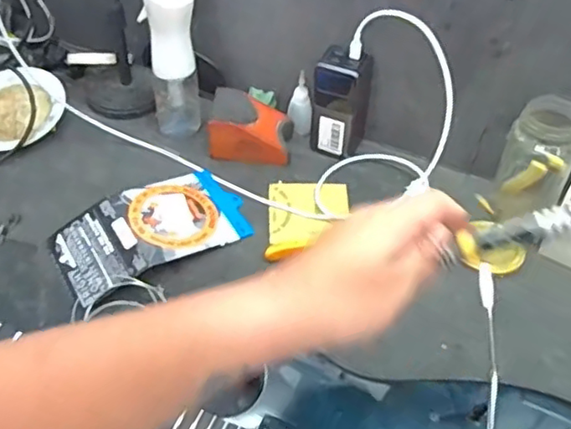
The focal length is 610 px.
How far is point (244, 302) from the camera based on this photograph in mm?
368

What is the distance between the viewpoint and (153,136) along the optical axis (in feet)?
2.648

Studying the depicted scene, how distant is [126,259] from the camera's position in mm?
616

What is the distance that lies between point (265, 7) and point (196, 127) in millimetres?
175

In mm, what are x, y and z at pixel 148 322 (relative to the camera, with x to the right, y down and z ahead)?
(-82, 64, 365)

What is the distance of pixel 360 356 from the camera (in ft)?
1.851

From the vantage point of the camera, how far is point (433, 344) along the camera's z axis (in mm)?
579

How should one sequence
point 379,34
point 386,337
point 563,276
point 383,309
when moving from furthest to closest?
point 379,34 > point 563,276 > point 386,337 > point 383,309

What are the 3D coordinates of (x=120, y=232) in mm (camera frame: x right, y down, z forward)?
(-174, 19, 637)

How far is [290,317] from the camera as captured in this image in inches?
14.54

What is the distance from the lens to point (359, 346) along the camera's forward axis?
1.867 ft

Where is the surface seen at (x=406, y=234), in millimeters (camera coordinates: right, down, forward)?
(73, 12, 384)

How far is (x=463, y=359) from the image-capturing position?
0.571 metres

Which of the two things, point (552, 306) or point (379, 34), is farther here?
point (379, 34)

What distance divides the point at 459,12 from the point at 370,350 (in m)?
0.346

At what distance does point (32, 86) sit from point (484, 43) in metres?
0.536

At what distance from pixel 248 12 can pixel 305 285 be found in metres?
0.477

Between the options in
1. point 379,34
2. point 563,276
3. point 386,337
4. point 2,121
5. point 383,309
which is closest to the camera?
point 383,309

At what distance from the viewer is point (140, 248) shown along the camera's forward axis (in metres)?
0.622

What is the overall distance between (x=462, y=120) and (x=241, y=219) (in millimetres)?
274

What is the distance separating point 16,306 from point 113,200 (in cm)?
14.8

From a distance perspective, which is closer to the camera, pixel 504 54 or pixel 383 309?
pixel 383 309
